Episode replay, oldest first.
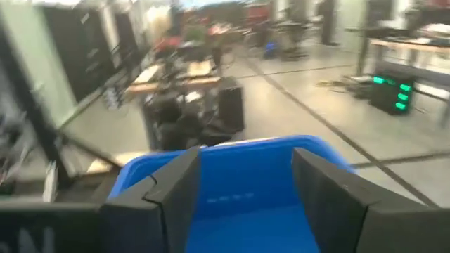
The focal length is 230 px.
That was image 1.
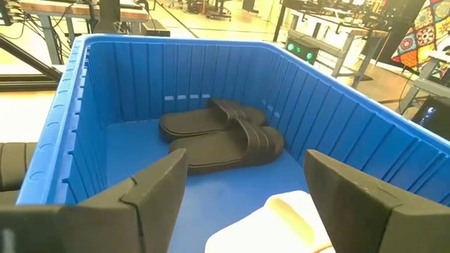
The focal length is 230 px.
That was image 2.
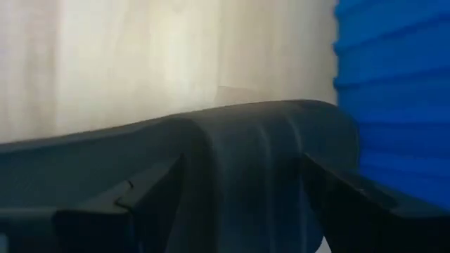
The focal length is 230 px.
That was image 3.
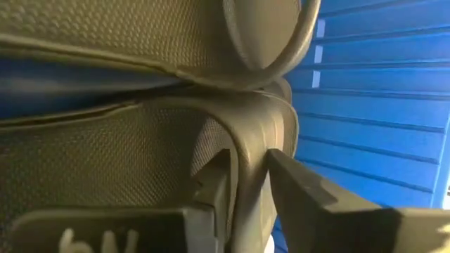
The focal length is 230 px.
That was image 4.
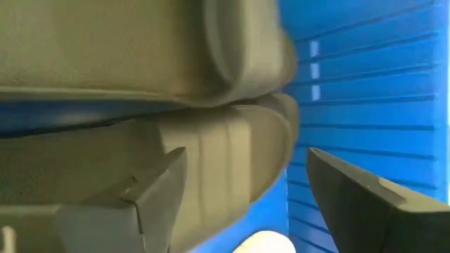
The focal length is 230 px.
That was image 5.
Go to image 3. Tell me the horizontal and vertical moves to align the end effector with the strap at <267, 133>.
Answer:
Pointing the fingers straight at the strap at <267, 133> calls for a shift of 0.4 inches to the right and 0.5 inches up.
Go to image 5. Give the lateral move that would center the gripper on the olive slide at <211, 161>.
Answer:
The left/right displacement of the olive slide at <211, 161> relative to the tool tip is 0.8 inches to the left.
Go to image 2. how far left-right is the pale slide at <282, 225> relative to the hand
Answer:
With respect to the gripper tips, the lateral displacement of the pale slide at <282, 225> is 3.0 inches to the right.
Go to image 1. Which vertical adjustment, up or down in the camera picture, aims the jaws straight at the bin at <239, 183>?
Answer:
To aim directly at the bin at <239, 183>, the end effector must shift, in its own camera frame, down.
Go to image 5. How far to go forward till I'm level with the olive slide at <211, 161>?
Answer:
The forward distance from the fingertips along the gripper's pointing direction to the olive slide at <211, 161> is 2.1 inches.
